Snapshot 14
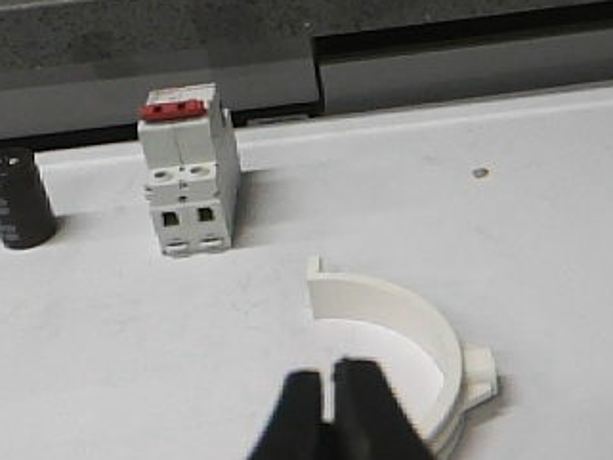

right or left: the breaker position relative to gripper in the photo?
left

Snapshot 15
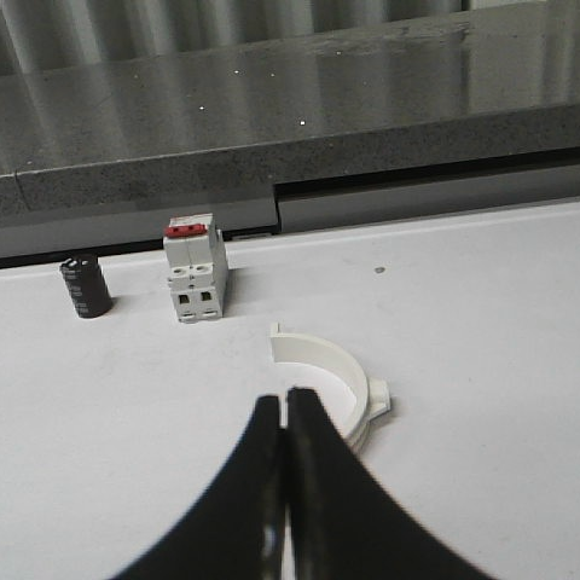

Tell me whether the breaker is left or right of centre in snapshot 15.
left

